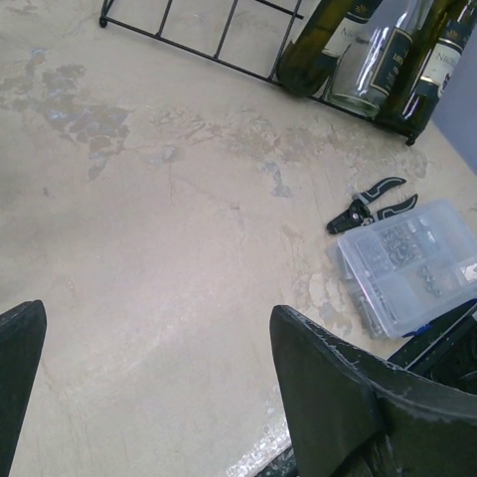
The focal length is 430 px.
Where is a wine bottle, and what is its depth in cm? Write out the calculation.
Pixel: (370, 65)
Endpoints: (354, 40), (403, 63)
Apparent span = sqrt((403 - 354)**2 + (63 - 40)**2) = 54 px
Real span ~ 7.7 cm
Depth = focal length * real span / apparent span = 430 * 7.7 / 54 = 61.3 cm
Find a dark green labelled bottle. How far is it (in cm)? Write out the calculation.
Pixel: (338, 19)
Endpoints: (306, 26), (343, 51)
Apparent span = sqrt((343 - 306)**2 + (51 - 26)**2) = 45 px
Real span ~ 6.1 cm
Depth = focal length * real span / apparent span = 430 * 6.1 / 45 = 58.3 cm
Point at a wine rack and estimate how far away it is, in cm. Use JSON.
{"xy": [106, 19], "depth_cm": 59.7}
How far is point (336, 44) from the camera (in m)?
0.57
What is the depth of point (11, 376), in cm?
11.7
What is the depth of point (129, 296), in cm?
46.2
